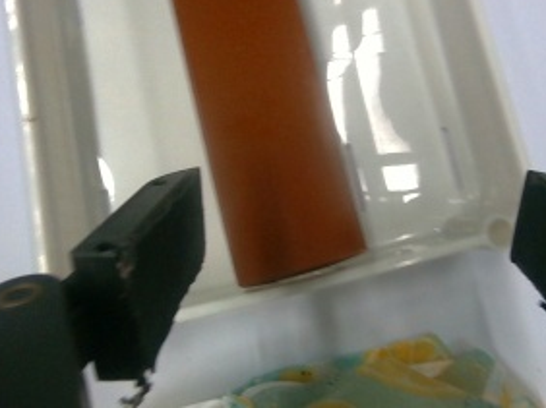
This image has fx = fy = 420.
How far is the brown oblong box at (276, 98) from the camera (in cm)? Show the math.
Actual span ≈ 4.8 cm
Opposite edges: (200, 117), (324, 87)
Span in pixels = √((324 − 200)² + (117 − 87)²) = 128 px
Distance from the camera = focal length × actual span ÷ span in pixels = 420 × 4.8 ÷ 128 = 15.8 cm
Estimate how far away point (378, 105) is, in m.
0.224
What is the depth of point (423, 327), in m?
0.214
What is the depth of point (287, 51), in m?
0.161
